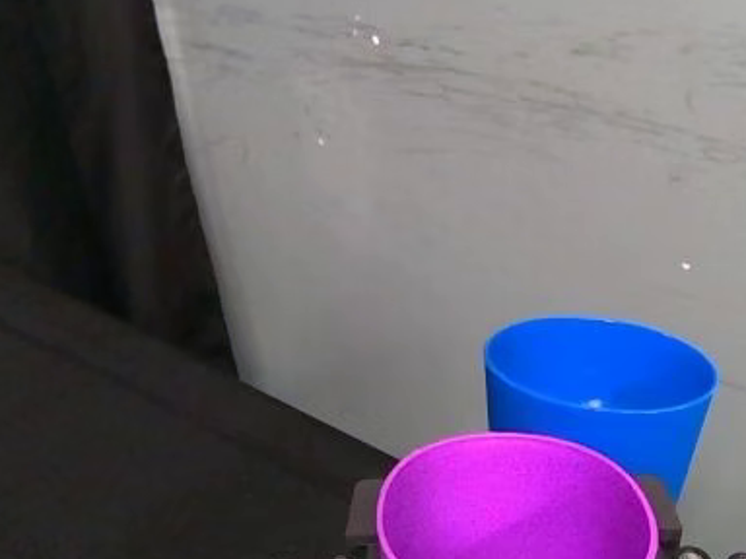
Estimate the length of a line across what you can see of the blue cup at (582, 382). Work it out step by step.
Actual size: about 6.5 cm
Edge pixels: (485, 346), (700, 427)
Apparent size = sqrt((700 - 485)^2 + (427 - 346)^2) = 230 px
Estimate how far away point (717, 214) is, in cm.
55.9
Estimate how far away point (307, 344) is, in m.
0.94
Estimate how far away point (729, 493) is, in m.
0.64
